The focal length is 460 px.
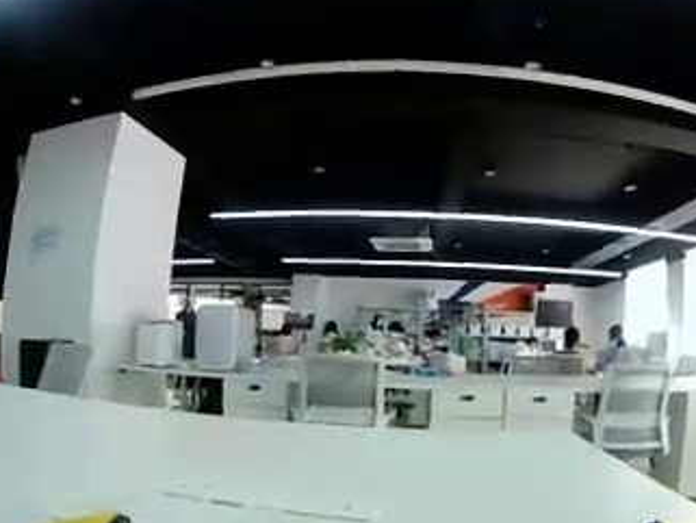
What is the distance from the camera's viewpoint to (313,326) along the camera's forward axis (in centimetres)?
541.2

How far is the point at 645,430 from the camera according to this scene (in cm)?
211.7

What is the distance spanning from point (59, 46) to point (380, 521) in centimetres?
351.1

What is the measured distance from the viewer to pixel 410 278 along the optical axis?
5374mm

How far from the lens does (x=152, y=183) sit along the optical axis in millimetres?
3576

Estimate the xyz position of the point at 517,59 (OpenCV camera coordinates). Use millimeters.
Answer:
(1106, -1414, 2765)

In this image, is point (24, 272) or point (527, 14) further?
point (24, 272)

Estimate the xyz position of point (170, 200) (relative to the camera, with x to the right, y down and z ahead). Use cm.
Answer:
(-157.7, -57.4, 385.1)

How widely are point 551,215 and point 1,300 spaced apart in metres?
5.860

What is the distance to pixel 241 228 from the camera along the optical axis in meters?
5.712

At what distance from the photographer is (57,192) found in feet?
10.029

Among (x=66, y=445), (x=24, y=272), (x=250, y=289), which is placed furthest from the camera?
(x=250, y=289)

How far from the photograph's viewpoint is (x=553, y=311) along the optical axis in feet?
15.772

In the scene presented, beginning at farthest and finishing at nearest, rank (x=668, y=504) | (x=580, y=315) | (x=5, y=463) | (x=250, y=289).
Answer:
(x=250, y=289)
(x=580, y=315)
(x=5, y=463)
(x=668, y=504)

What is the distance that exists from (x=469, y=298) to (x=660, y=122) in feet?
9.771

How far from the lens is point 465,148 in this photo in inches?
157.82

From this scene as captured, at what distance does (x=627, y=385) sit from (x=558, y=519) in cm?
220.0

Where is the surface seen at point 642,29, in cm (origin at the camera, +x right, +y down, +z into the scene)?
(175.8, -153.6, 215.2)

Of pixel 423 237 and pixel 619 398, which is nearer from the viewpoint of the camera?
pixel 619 398

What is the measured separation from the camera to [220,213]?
5570 millimetres

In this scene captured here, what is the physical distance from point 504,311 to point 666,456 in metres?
2.950

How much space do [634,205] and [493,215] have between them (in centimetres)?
173.0

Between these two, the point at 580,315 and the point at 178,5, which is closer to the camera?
the point at 178,5
